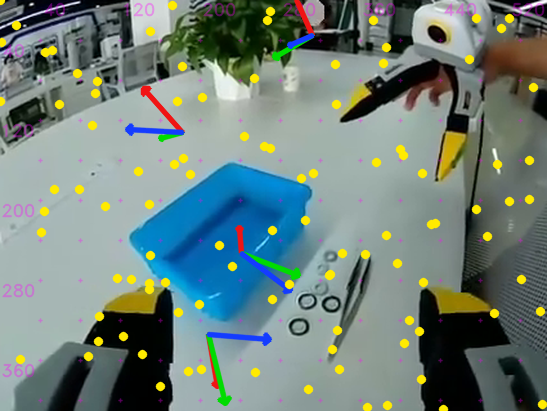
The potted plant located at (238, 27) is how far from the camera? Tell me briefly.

Maybe 52.2 centimeters.

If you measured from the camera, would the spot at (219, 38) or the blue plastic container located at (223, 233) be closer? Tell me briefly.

Going with the blue plastic container located at (223, 233).

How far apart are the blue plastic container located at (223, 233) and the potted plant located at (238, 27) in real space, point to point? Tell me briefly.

The distance is about 48.3 centimeters.

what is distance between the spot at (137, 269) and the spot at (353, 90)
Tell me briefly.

Roughly 78.0 centimeters.

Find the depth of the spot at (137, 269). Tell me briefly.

27.4 centimeters or so.

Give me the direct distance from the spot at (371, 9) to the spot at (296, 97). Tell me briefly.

Just about 586.7 centimeters.

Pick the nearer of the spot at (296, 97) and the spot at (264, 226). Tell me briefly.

It looks like the spot at (264, 226) is nearer.

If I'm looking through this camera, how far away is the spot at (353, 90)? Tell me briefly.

Estimated at 77.8 centimeters.

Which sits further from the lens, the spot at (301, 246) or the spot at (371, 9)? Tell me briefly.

The spot at (371, 9) is the more distant one.

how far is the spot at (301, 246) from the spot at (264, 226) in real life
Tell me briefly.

It comes to 5.4 centimeters.

